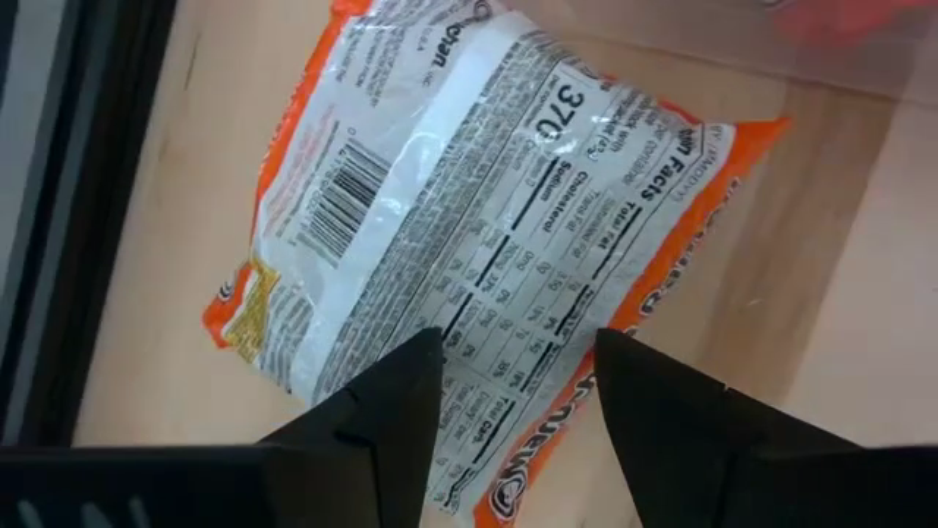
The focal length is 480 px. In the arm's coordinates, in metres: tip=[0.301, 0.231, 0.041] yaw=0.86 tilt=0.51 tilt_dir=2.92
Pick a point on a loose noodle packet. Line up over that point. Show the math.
Loose noodle packet: pixel (469, 220)
Spot straight below the gripper: (517, 351)
Offset right in the image ≈ -0.009 m
Offset up in the image ≈ 0.029 m
Image right, in the arm's axes = (cos(yaw), sin(yaw)) = (cos(0.86), sin(0.86)) = (0.652, 0.758)
Image up, in the arm's axes = (-sin(yaw), cos(yaw)) = (-0.758, 0.652)
Move = offset right · image right + offset up · image up = -0.009 · (0.652, 0.758) + 0.029 · (-0.758, 0.652) = (-0.028, 0.012) m
Target = tip + move = (0.301, 0.231) + (-0.028, 0.012) = (0.273, 0.243) m
Distance to move = √((-0.028)² + 0.012²) = 0.030 m
Already lined up (within 0.02 m)? 0.030 ≥ 0.02, so no
